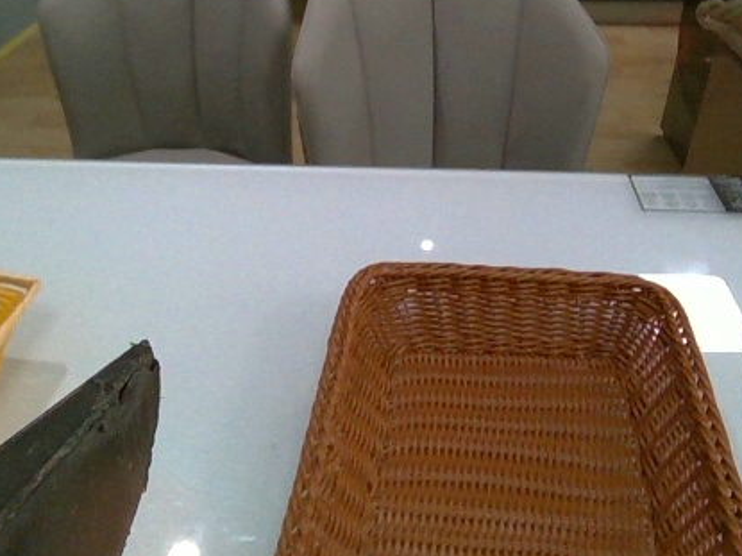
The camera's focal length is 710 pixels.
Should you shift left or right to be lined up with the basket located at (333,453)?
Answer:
left
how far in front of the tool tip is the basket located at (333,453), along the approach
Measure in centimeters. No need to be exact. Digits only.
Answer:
22
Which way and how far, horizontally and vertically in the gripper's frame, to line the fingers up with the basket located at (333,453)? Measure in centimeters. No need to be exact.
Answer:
5 to the left, 27 down
